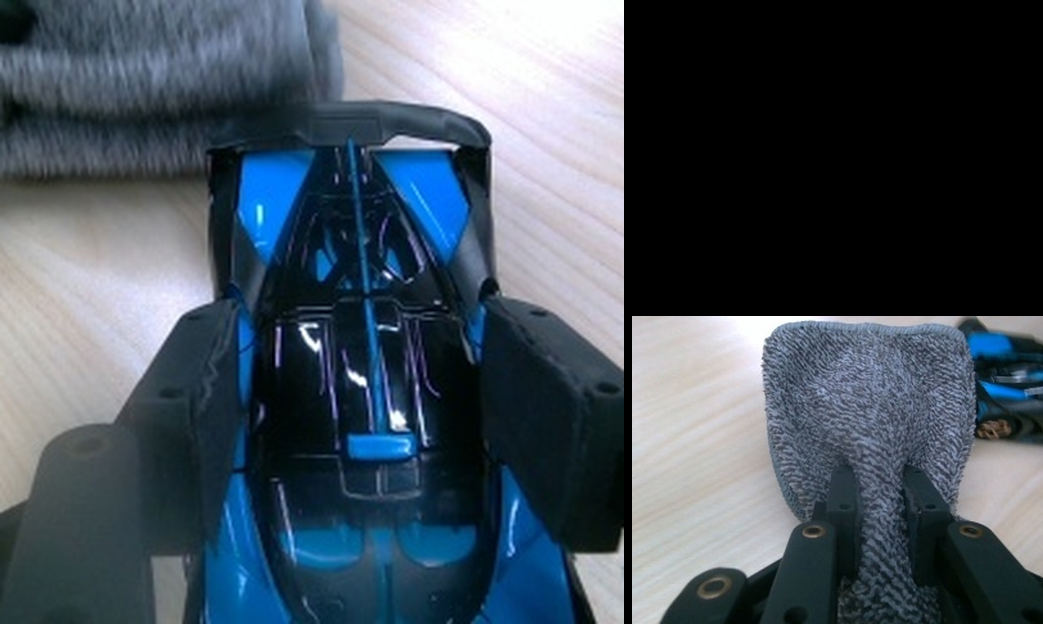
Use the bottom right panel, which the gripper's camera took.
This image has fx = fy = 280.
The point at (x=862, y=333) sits 11.9 cm from the camera.
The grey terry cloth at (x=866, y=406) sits 9.8 cm from the camera.
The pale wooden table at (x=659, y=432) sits 17.1 cm from the camera.
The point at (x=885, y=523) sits 8.1 cm from the camera.
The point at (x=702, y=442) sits 16.7 cm from the camera.
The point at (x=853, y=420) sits 9.6 cm from the camera.
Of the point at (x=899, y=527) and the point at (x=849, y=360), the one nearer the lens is the point at (x=899, y=527).
